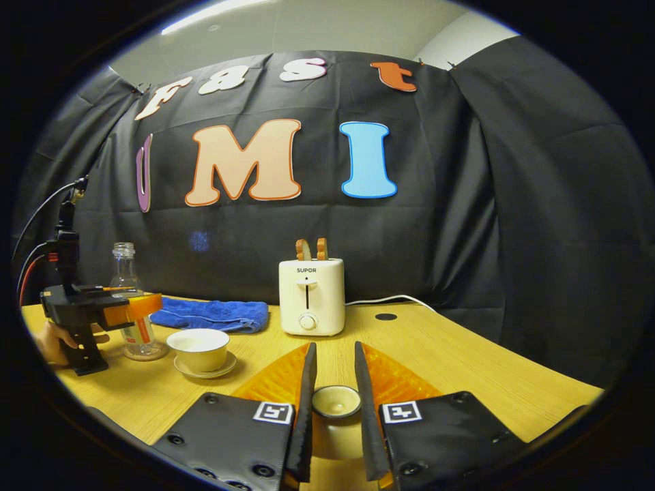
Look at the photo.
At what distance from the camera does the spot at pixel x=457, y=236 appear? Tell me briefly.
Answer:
The spot at pixel x=457, y=236 has a depth from the camera of 22.8 inches.
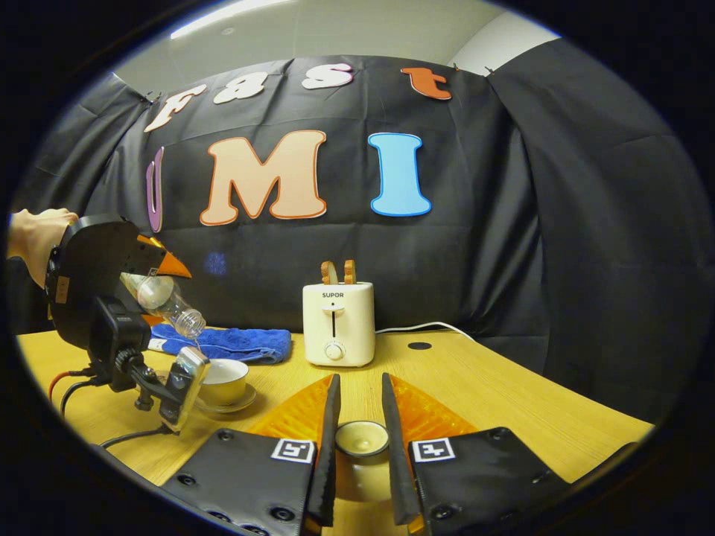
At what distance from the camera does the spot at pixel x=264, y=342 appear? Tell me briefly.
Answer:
The spot at pixel x=264, y=342 has a depth from the camera of 17.6 inches.
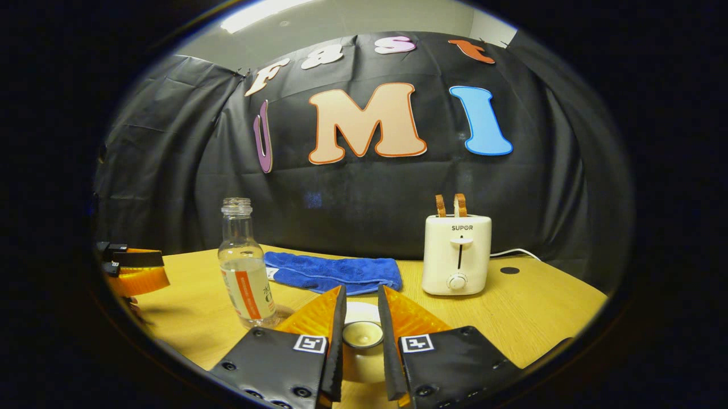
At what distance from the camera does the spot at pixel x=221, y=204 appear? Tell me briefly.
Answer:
The spot at pixel x=221, y=204 has a depth from the camera of 24.9 inches.
